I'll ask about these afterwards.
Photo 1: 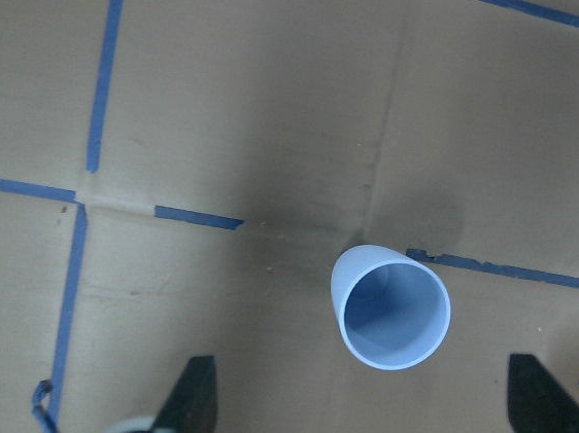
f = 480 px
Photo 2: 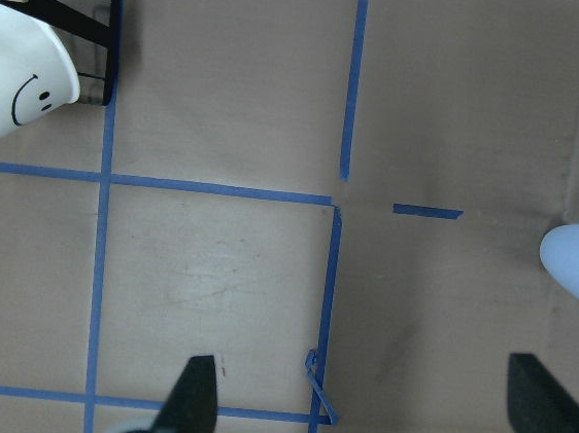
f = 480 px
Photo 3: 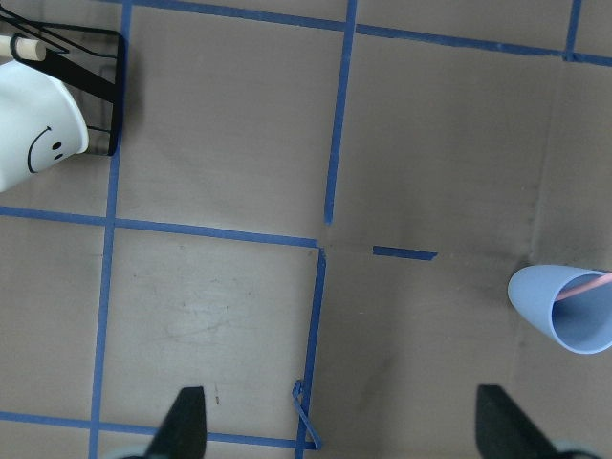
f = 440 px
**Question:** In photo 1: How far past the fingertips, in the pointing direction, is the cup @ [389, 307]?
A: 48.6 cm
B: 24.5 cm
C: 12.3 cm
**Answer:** B

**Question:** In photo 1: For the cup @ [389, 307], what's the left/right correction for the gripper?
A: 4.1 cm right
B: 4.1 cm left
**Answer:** A

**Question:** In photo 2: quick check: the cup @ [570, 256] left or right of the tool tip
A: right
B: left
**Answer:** A

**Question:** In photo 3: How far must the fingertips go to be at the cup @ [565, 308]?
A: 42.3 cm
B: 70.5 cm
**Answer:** A

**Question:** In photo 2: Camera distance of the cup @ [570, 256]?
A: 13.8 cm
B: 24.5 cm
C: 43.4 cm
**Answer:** C

